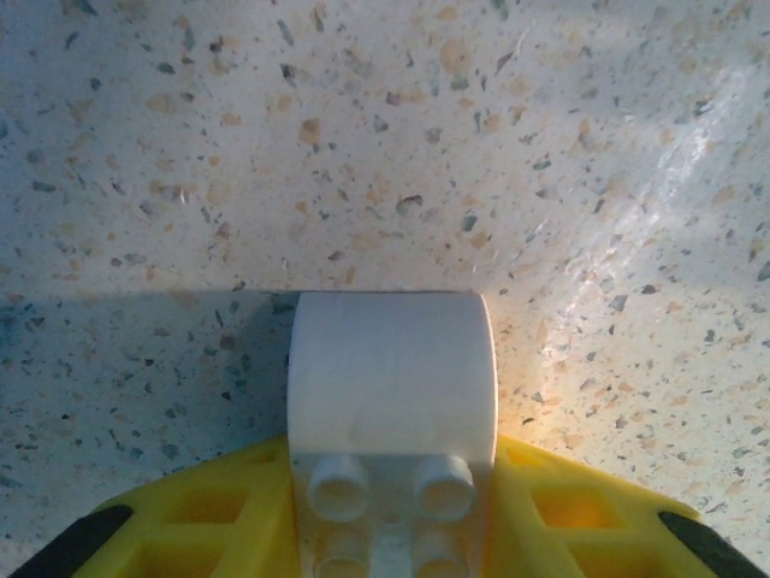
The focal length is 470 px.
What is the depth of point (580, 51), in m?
0.07
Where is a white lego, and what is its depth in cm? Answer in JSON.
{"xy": [394, 379], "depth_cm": 7.3}
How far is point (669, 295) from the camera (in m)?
0.08
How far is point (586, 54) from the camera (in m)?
0.07
